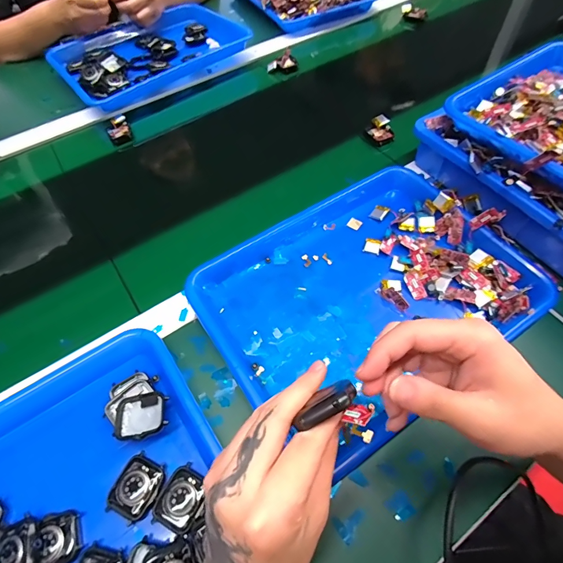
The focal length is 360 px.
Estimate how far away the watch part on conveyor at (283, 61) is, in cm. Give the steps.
Edge pixels: (267, 66), (298, 66)
True span ≈ 5.9 cm
Span in pixels = 298 - 267 = 31 px
Distance = focal length · true span / span in pixels = 360 · 5.9 / 31 = 68.5 cm
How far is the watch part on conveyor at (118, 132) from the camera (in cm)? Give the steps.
Edge pixels: (114, 117), (125, 144)
True span ≈ 4.7 cm
Span in pixels = √((125 - 114)² + (144 - 117)²) = 29 px
Distance = focal length · true span / span in pixels = 360 · 4.7 / 29 = 58.3 cm
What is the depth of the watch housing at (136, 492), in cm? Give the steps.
Edge pixels: (153, 461), (121, 515)
True span ≈ 5.3 cm
Span in pixels = √((153 - 121)² + (515 - 461)²) = 63 px
Distance = focal length · true span / span in pixels = 360 · 5.3 / 63 = 30.3 cm
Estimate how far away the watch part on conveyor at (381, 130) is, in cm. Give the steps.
Edge pixels: (373, 117), (387, 144)
True span ≈ 4.6 cm
Span in pixels = √((387 - 373)² + (144 - 117)²) = 30 px
Distance = focal length · true span / span in pixels = 360 · 4.6 / 30 = 55.2 cm
